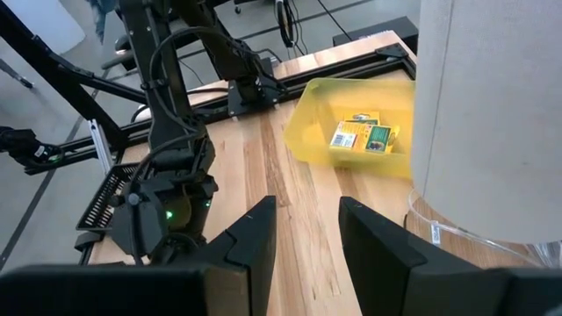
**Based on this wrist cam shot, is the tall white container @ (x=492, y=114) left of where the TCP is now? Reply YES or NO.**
NO

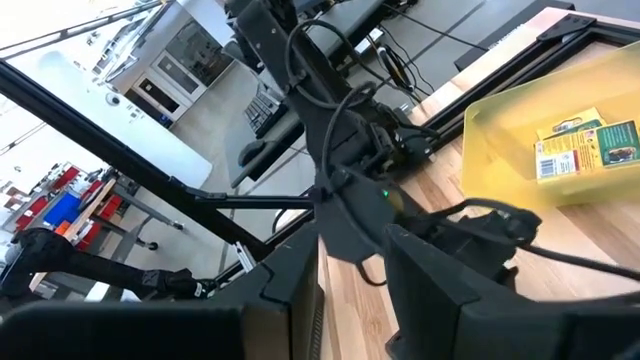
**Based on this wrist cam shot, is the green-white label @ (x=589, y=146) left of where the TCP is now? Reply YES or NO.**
NO

